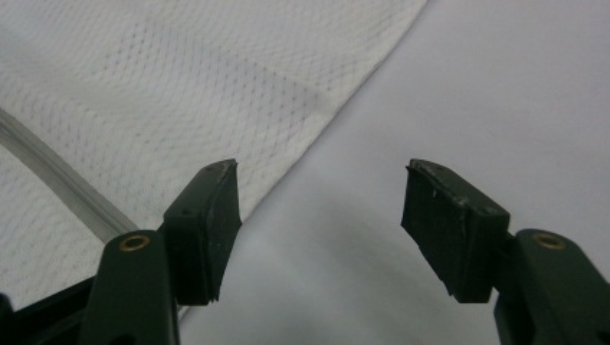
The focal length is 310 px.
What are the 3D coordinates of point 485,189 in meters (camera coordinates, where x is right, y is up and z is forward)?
(0.082, -0.008, 0.142)

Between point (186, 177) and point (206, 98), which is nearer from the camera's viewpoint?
point (186, 177)

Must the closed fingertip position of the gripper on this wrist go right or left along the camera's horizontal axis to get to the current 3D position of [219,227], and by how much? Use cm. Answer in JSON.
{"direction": "left", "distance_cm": 3.0}

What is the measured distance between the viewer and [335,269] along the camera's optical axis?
13.1cm

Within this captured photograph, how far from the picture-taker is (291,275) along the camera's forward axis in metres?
0.132

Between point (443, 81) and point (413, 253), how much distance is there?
99 millimetres

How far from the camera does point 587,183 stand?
139 millimetres

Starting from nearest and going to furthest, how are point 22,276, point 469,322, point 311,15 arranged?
1. point 469,322
2. point 22,276
3. point 311,15

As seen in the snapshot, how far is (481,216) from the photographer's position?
66 mm

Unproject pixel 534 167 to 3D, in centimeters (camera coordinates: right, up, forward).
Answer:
(10.7, 0.2, 14.5)

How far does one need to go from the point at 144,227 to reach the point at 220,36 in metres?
0.127

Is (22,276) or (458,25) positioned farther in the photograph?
(458,25)

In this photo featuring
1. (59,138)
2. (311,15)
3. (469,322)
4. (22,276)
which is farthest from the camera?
(311,15)

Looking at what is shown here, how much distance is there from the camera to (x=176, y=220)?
0.067m

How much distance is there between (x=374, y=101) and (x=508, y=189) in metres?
0.077

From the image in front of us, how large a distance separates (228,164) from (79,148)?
0.400ft

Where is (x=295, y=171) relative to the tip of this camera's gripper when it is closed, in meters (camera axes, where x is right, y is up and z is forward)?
(-0.013, 0.007, 0.041)

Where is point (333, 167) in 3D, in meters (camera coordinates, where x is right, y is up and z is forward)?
(0.014, 0.002, 0.153)

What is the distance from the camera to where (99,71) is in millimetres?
194

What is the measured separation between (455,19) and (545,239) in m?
0.174

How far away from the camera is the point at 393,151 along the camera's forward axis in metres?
0.154

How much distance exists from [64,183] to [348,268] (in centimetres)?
15.0

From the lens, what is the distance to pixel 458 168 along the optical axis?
0.483 ft

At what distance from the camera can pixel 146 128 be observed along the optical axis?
16.9cm

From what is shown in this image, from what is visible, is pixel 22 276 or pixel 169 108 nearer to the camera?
pixel 22 276

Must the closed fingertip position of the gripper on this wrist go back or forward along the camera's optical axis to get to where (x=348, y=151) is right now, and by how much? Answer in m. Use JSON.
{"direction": "forward", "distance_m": 0.044}

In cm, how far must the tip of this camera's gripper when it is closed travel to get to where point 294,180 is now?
4.2
